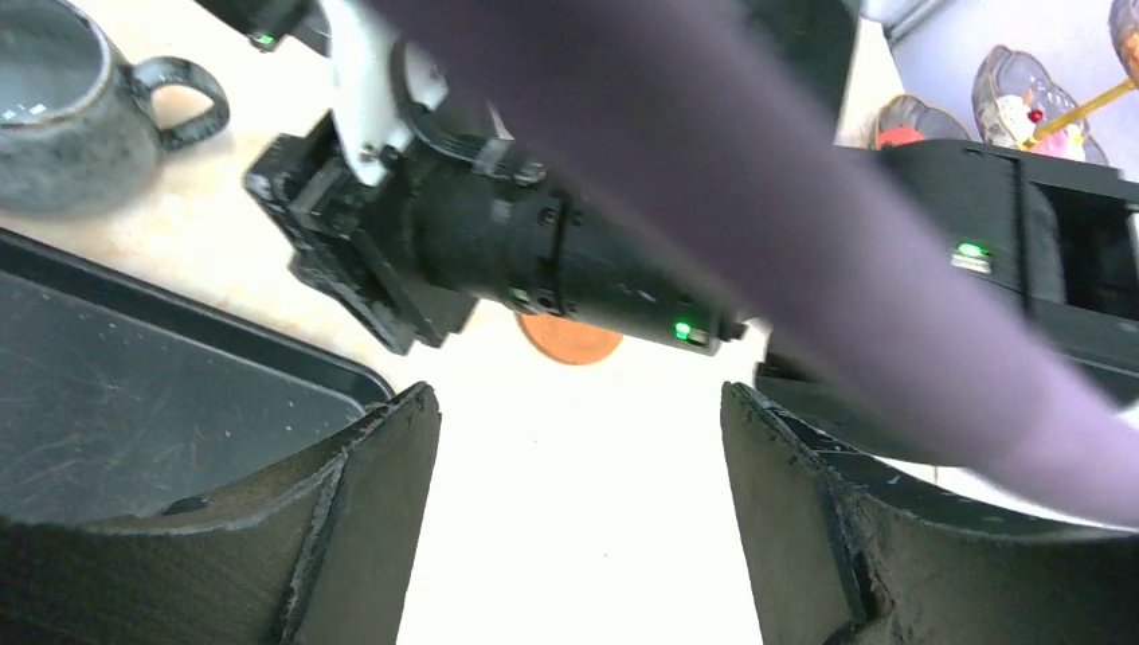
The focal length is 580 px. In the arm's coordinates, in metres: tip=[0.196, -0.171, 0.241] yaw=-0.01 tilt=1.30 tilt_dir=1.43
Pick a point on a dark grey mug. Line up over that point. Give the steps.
Dark grey mug: pixel (85, 147)
Going straight down, the gripper lands at: (413, 494)
Offset right in the image ≈ -0.177 m
Offset up in the image ≈ 0.135 m
Image right, in the arm's axes = (cos(yaw), sin(yaw)) = (cos(-0.01), sin(-0.01)) = (1.000, -0.010)
Image up, in the arm's axes = (-sin(yaw), cos(yaw)) = (0.010, 1.000)
Move = offset right * image right + offset up * image up = -0.177 * (1.000, -0.010) + 0.135 * (0.010, 1.000) = (-0.176, 0.137) m
Target = tip + move = (0.196, -0.171) + (-0.176, 0.137) = (0.020, -0.034) m
Distance to move = sqrt((-0.176)^2 + 0.137^2) = 0.223 m
Already lined up (within 0.02 m)? 0.223 >= 0.02, so no
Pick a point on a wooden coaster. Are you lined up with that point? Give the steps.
Wooden coaster: pixel (575, 343)
Going straight down, the gripper lands at: (413, 494)
Offset right in the image ≈ 0.101 m
Offset up in the image ≈ 0.109 m
Image right, in the arm's axes = (cos(yaw), sin(yaw)) = (cos(-0.01), sin(-0.01)) = (1.000, -0.010)
Image up, in the arm's axes = (-sin(yaw), cos(yaw)) = (0.010, 1.000)
Move = offset right * image right + offset up * image up = 0.101 * (1.000, -0.010) + 0.109 * (0.010, 1.000) = (0.102, 0.108) m
Target = tip + move = (0.196, -0.171) + (0.102, 0.108) = (0.298, -0.063) m
Distance to move = sqrt(0.102^2 + 0.108^2) = 0.149 m
Lined up (within 0.02 m)? 0.149 >= 0.02, so no
